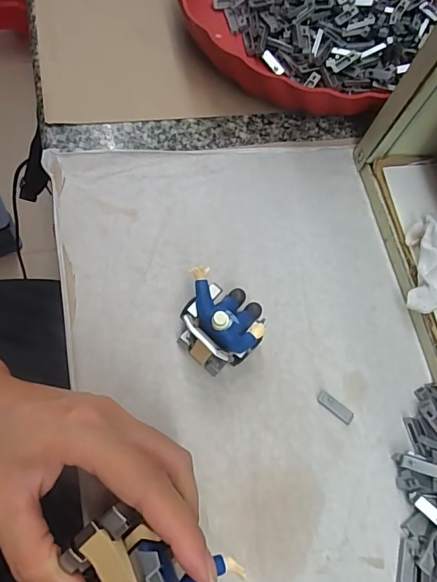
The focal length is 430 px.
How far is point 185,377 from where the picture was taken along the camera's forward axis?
270 mm

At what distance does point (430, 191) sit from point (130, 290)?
0.803 feet

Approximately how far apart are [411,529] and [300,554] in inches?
2.69

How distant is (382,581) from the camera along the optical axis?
24.3cm

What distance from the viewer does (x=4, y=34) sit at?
1184 mm

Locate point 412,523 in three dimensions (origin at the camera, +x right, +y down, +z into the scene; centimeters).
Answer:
(11.4, 13.7, 25.4)

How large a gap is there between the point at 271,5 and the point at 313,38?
54mm

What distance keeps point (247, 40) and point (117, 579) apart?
1.274 ft

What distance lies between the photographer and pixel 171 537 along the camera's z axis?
0.160 metres

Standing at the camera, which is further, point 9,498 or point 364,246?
point 364,246

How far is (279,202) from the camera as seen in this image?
0.322 meters

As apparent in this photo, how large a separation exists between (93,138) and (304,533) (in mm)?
298

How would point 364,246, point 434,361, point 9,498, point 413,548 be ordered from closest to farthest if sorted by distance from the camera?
point 9,498 < point 413,548 < point 434,361 < point 364,246

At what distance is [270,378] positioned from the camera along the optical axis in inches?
10.89

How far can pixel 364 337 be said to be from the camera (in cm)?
29.7

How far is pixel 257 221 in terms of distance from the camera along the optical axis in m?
0.314

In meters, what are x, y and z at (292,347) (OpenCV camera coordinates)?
(0.049, 0.038, 0.286)

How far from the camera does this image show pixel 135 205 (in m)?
0.310

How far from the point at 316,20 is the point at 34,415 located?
37.1 cm

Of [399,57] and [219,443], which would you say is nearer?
[219,443]

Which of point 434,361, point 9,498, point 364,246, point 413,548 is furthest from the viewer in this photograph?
point 364,246

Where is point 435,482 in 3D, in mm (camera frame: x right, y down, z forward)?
(126, 111, 251)

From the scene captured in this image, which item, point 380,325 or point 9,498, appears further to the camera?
point 380,325
